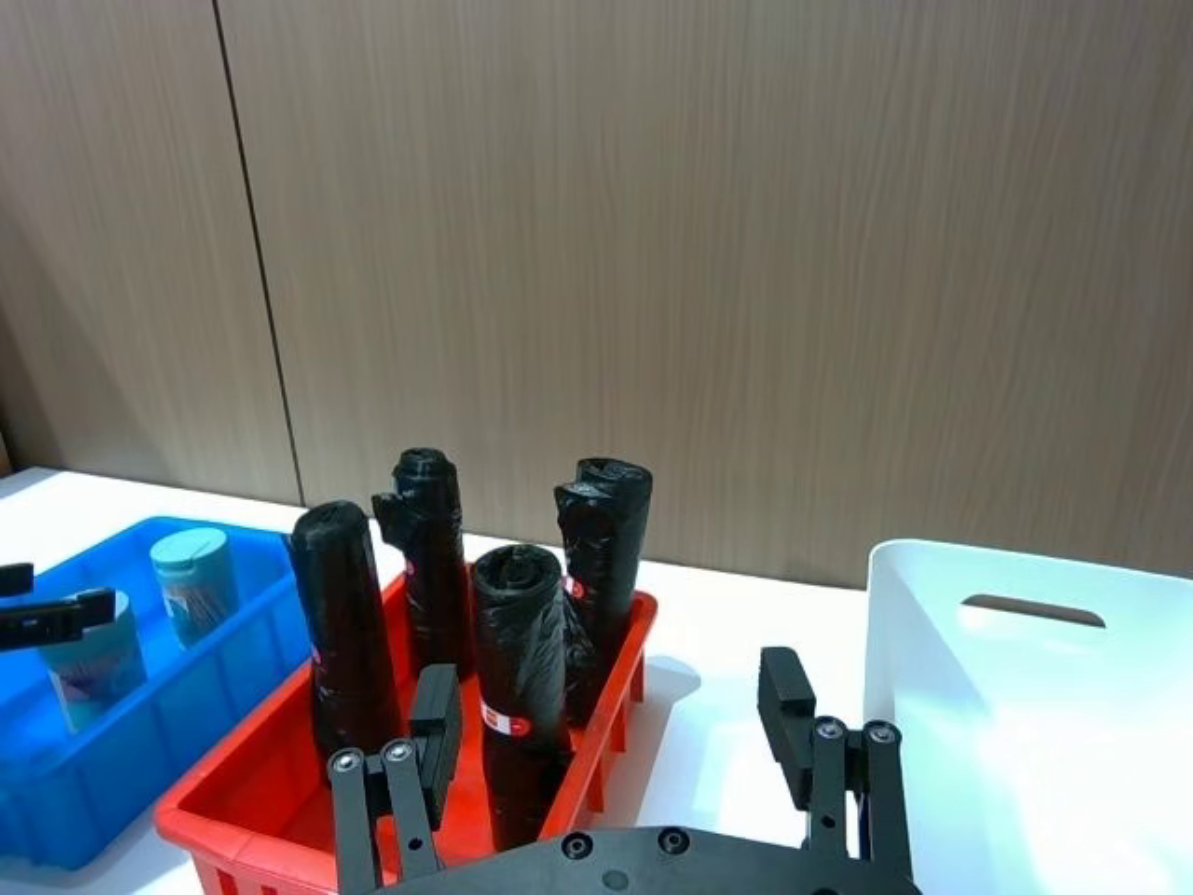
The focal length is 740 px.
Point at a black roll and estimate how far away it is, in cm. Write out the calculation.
Position in the image: (515, 578)
Edges: (482, 698), (563, 694)
Span in the image = √((563 - 482)² + (698 - 694)²) = 81 px
Physical span ≈ 3.8 cm
Distance = focal length · physical span / span in the image = 740 · 3.8 / 81 = 34.7 cm
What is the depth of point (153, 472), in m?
0.815
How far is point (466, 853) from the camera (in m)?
0.391
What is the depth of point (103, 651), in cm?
43.2
